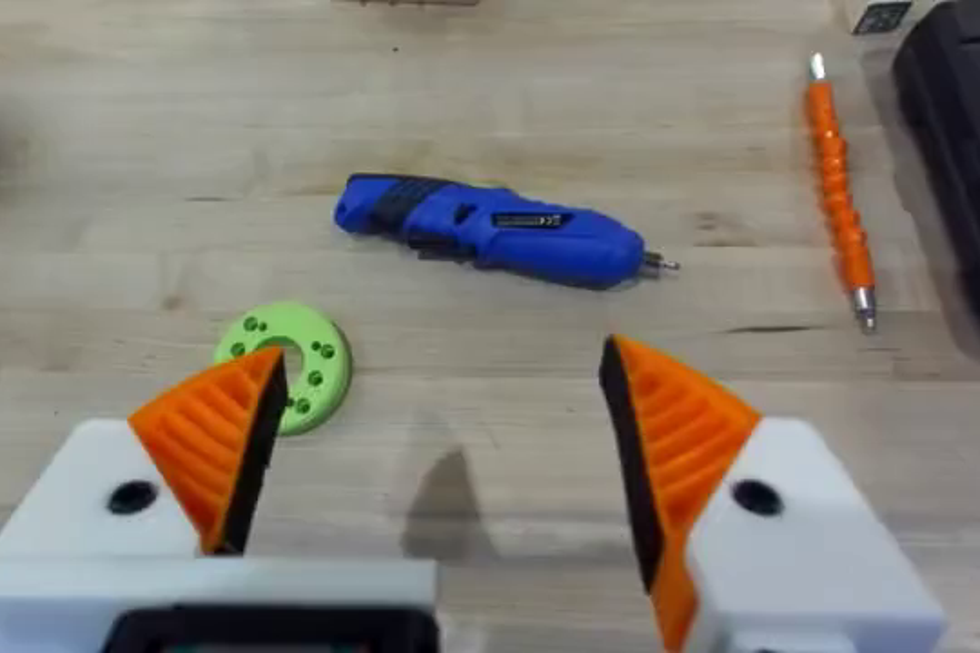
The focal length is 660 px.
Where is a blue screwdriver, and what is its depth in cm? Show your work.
Pixel: (487, 227)
Endpoints: (341, 198), (678, 264)
Apparent size = sqrt((678 - 341)**2 + (264 - 198)**2) = 343 px
True size ~ 23.1 cm
Distance = focal length * true size / apparent size = 660 * 23.1 / 343 = 44.4 cm
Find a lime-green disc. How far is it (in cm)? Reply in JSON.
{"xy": [285, 325], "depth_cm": 44.0}
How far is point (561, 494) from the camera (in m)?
0.403
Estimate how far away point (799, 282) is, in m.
0.430
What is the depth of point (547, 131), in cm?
49.1
